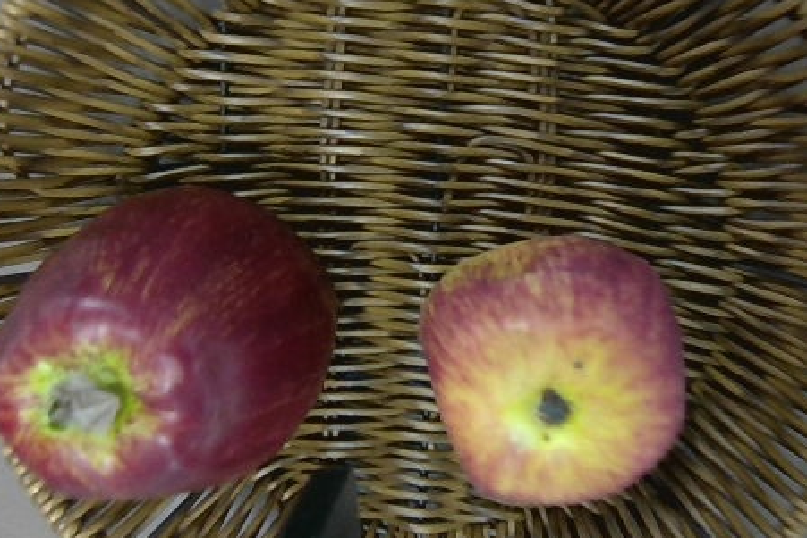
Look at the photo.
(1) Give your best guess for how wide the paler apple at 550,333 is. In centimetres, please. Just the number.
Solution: 6.1
